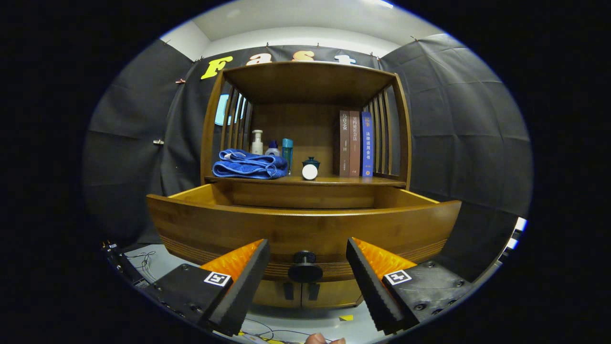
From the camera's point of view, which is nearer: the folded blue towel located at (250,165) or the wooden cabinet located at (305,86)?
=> The folded blue towel.
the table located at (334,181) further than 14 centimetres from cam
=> Yes.
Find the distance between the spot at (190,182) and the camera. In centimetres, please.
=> 96.6 centimetres.
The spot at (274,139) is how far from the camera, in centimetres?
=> 66.7 centimetres.
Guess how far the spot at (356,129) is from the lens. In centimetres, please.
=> 50.7 centimetres.
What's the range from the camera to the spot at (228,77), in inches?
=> 13.7 inches.
